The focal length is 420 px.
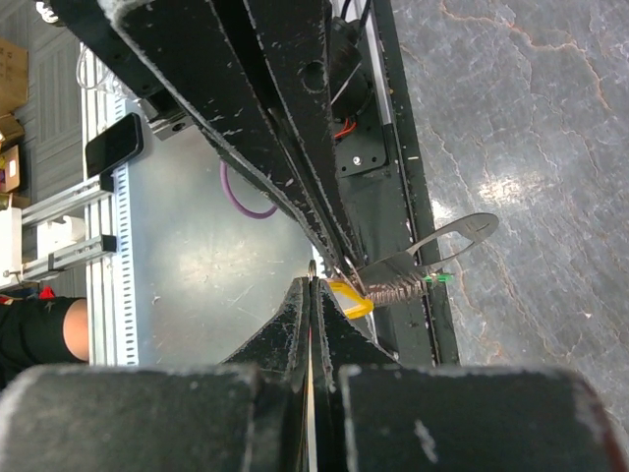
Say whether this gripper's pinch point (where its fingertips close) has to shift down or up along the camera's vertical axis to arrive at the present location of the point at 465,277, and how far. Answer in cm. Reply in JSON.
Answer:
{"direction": "down", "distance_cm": 2.7}

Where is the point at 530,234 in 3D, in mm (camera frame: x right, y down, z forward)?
(217, -1, 423)

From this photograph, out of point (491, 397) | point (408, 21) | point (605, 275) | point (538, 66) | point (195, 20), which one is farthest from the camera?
point (408, 21)

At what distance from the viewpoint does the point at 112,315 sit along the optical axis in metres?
0.71

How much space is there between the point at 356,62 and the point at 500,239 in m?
0.23

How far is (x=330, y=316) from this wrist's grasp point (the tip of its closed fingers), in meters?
0.04

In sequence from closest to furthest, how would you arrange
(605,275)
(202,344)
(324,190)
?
1. (324,190)
2. (605,275)
3. (202,344)

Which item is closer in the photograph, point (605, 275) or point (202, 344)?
point (605, 275)

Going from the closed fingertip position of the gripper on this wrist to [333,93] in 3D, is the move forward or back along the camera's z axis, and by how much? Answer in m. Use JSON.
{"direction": "forward", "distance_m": 0.279}

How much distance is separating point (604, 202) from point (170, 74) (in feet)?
1.40

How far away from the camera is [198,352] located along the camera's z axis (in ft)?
2.02

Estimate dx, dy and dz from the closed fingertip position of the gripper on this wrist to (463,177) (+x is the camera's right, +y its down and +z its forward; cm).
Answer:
(16.4, -8.2, 31.2)

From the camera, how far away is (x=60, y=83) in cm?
237.0

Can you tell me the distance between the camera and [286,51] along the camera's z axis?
0.11m

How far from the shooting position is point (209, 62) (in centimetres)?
10.6

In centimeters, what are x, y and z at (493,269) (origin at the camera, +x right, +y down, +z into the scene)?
(18.6, 3.5, 43.7)

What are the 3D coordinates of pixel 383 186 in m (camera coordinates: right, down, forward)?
(0.082, -0.059, 0.502)

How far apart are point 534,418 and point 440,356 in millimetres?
465

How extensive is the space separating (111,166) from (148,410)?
797mm

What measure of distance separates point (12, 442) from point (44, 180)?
9.005 ft

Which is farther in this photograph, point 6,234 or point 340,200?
point 6,234

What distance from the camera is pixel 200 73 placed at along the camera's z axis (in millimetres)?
107

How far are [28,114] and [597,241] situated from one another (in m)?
2.97

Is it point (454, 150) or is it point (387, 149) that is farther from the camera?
point (387, 149)

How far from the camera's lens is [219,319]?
23.68 inches

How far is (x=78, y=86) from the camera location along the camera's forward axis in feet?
7.47

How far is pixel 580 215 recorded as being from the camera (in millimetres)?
404
